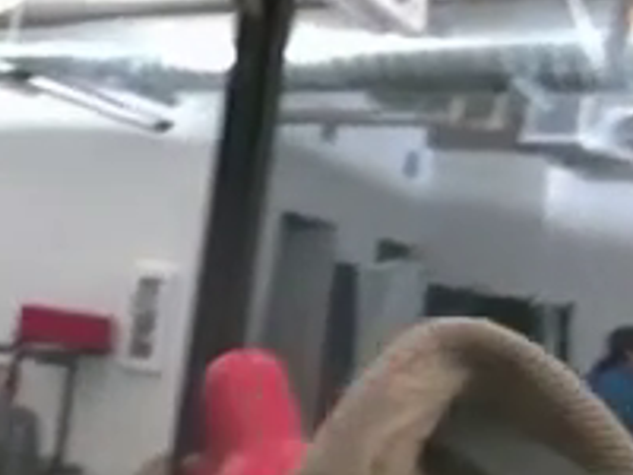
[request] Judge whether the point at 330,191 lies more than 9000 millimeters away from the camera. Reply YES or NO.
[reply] NO.
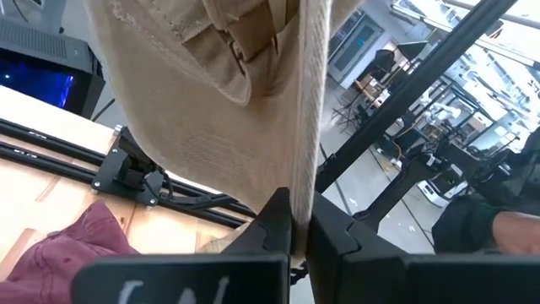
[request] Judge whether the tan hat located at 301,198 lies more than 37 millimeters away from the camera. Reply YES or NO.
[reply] YES.
